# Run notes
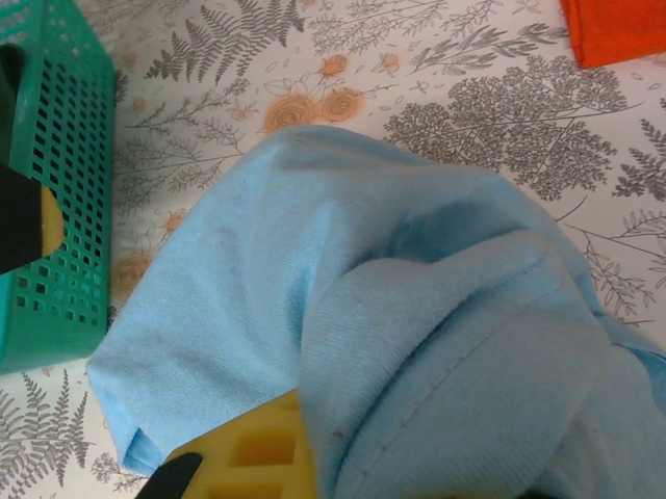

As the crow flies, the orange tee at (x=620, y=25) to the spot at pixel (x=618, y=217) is 12.2 cm.
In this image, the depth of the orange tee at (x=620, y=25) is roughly 24.9 cm.
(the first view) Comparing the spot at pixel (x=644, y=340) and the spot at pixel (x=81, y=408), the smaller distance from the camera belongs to the spot at pixel (x=644, y=340).
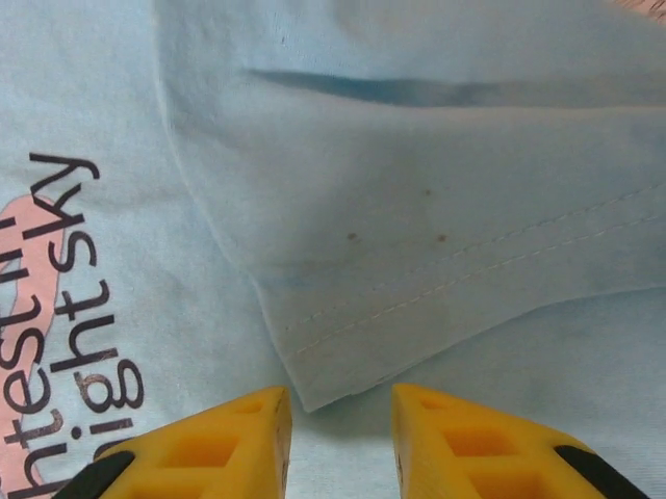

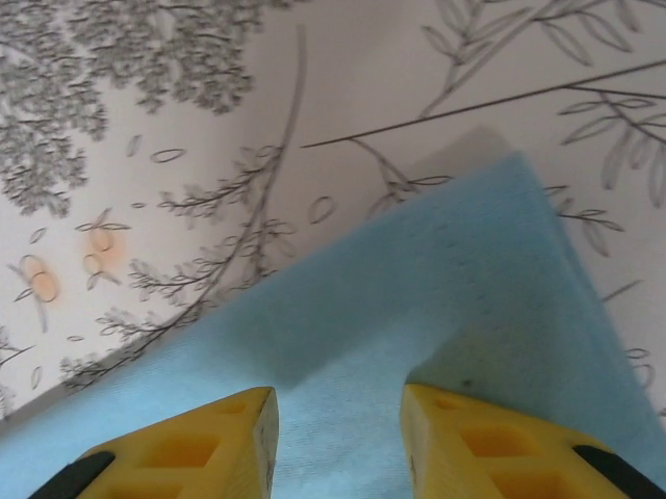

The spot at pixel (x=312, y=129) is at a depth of 8.2 cm.
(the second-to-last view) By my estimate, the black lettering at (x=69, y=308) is 11.0 cm from the camera.
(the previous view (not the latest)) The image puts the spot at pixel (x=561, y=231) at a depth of 10.1 cm.
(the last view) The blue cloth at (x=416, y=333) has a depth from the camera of 8.7 cm.
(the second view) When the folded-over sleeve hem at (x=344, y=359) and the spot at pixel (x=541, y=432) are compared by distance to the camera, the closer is the spot at pixel (x=541, y=432).
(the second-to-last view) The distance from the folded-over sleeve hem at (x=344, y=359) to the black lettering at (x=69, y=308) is 7.6 cm.
